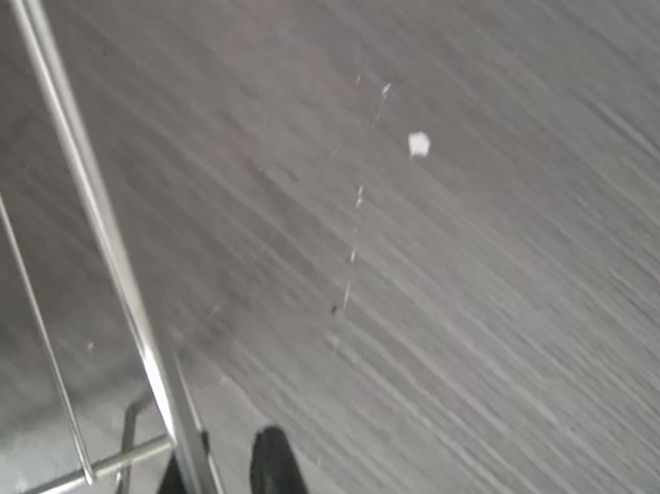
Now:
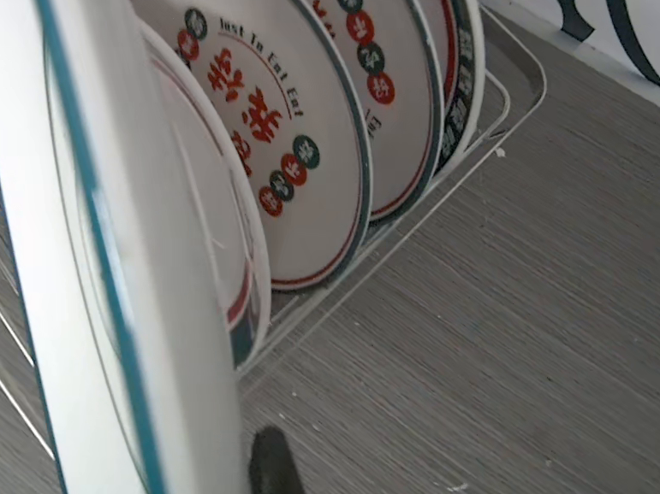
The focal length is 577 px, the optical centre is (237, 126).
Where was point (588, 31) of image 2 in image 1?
out of view
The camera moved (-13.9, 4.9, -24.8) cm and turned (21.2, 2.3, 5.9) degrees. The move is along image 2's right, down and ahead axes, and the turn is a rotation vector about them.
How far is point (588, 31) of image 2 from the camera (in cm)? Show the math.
Match in image 1: out of view, so can't triangulate
Depth by eye ≈ 48.1 cm
